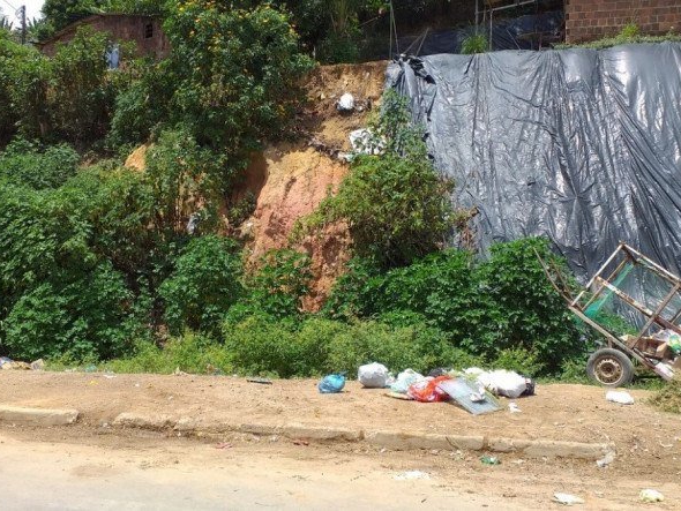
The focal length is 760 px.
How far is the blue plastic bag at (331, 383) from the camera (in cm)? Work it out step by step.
Edges: (317, 383), (345, 383)
Physical size ≈ 31.0 cm
Apparent size = 345 − 317 = 28 px
Depth = focal length × physical size ÷ apparent size = 760 × 31.0 ÷ 28 = 841.4 cm
